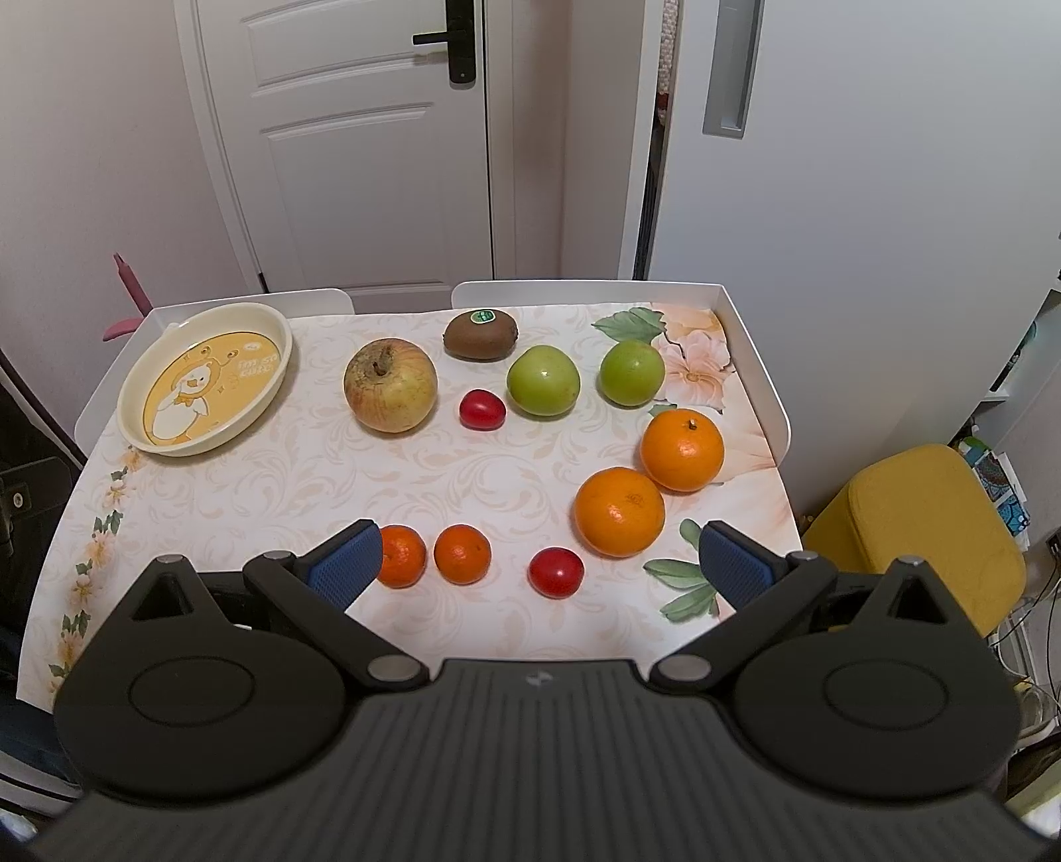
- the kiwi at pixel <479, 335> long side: 66 mm
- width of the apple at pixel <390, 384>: 71 mm
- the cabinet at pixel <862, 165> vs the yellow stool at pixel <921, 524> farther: The yellow stool
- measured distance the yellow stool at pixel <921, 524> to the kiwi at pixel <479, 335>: 825 mm
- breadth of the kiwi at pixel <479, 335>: 46 mm
